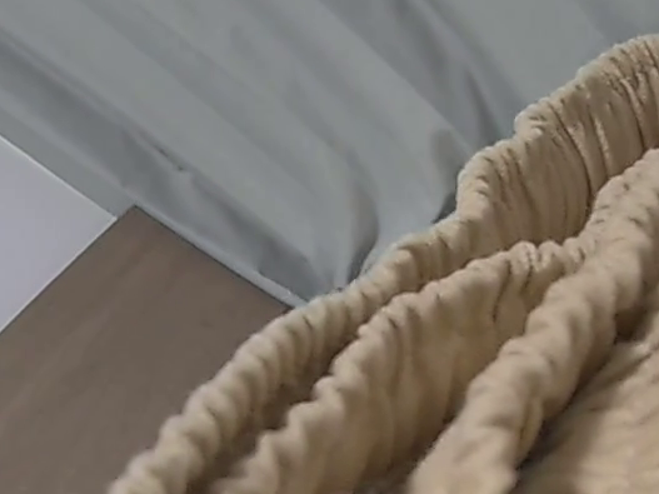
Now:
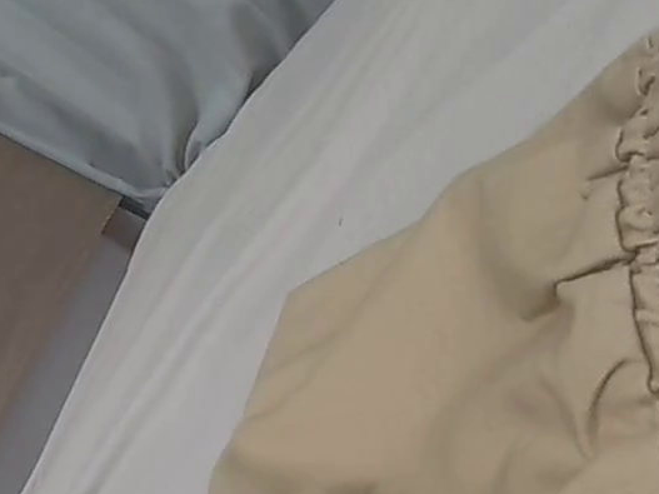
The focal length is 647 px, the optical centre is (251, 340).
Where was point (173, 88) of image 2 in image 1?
[357, 205]
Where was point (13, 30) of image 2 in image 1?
[195, 127]
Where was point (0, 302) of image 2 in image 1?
[156, 409]
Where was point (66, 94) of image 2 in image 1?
[244, 198]
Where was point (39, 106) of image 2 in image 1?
[213, 207]
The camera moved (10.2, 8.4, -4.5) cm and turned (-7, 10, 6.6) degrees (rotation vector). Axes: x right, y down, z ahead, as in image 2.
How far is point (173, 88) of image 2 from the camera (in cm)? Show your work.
Same point in image 1: (357, 205)
Lens distortion: too large to triangulate
Estimated depth ≈ 116.4 cm
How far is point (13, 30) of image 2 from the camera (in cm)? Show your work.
Same point in image 1: (195, 127)
Lens distortion: too large to triangulate
Estimated depth ≈ 113.8 cm
